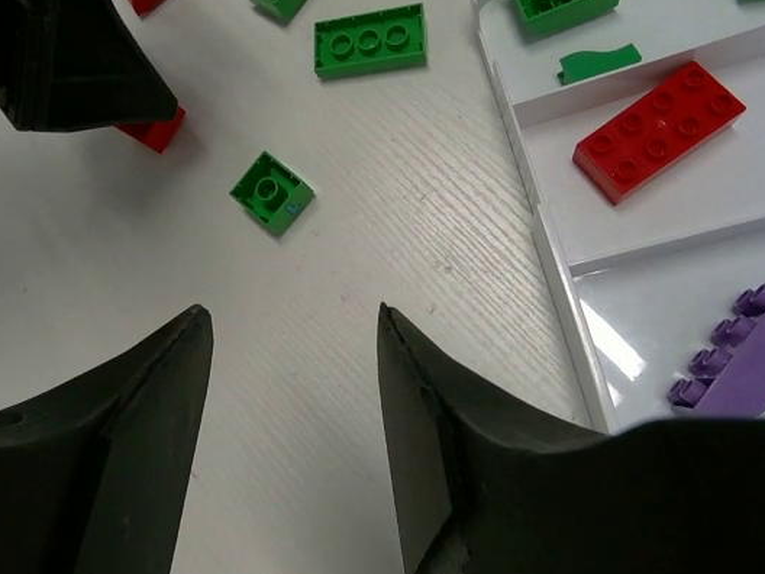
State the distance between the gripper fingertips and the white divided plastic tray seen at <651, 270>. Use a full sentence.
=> The Euclidean distance from the gripper fingertips to the white divided plastic tray seen at <651, 270> is 0.197 m.
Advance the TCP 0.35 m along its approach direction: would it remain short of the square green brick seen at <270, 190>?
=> no
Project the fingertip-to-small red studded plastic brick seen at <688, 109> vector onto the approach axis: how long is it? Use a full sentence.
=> Ignoring sideways offset, the small red studded plastic brick seen at <688, 109> is ahead of the fingertips along the tool axis by 0.130 m.
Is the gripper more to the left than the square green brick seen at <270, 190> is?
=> no
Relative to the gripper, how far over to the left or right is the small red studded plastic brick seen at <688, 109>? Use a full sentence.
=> The side offset from the fingertips to the small red studded plastic brick seen at <688, 109> works out to 0.172 m right.
